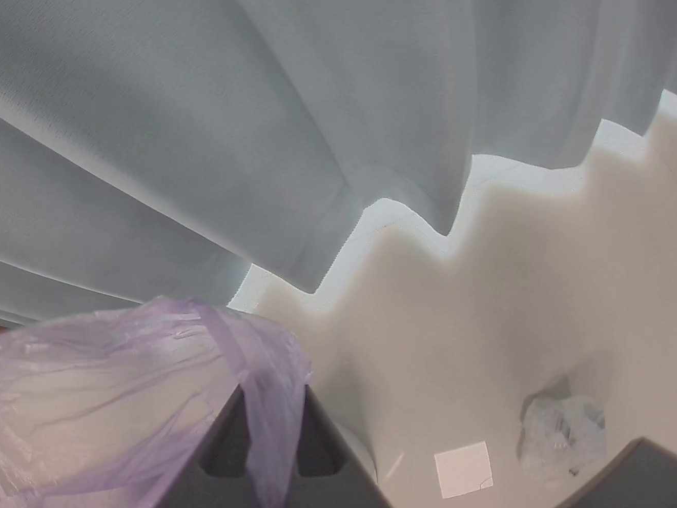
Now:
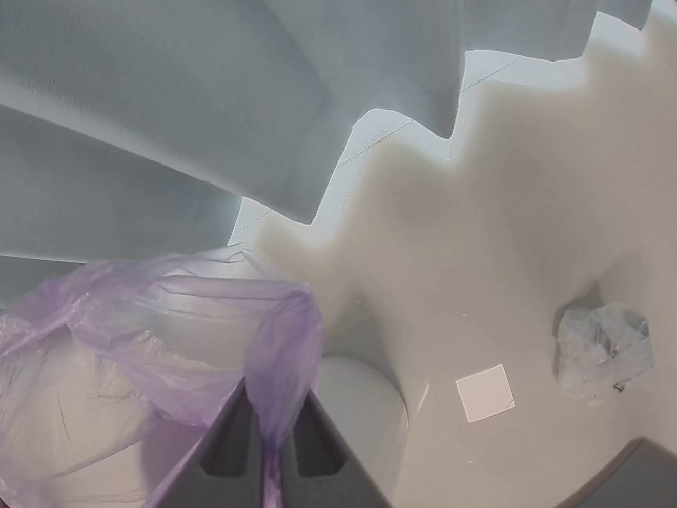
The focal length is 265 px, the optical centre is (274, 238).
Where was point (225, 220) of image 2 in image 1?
[233, 279]
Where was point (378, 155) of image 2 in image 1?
[383, 239]
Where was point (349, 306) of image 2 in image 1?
[337, 373]
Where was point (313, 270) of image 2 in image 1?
[309, 335]
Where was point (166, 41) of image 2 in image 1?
[222, 135]
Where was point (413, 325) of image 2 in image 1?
[394, 398]
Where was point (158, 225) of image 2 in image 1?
[176, 273]
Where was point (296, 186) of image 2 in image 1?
[306, 261]
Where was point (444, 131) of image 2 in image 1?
[443, 227]
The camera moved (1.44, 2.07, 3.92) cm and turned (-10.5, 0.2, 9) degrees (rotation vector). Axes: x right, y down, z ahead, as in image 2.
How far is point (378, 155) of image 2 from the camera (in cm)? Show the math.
Same point in image 1: (383, 239)
Lens distortion: too large to triangulate
Depth by eye ≈ 35.9 cm
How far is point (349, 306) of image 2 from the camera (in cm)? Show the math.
Same point in image 1: (337, 373)
Lens distortion: too large to triangulate
Depth by eye ≈ 35.4 cm
